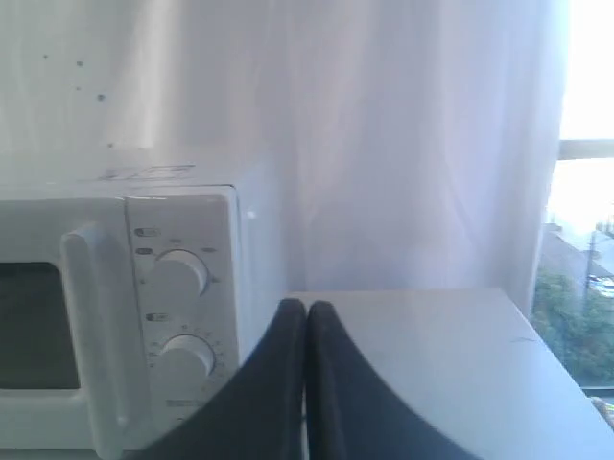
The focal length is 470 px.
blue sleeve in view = no
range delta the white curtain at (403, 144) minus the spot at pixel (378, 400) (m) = 0.70
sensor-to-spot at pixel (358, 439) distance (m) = 0.06
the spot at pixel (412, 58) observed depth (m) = 0.73
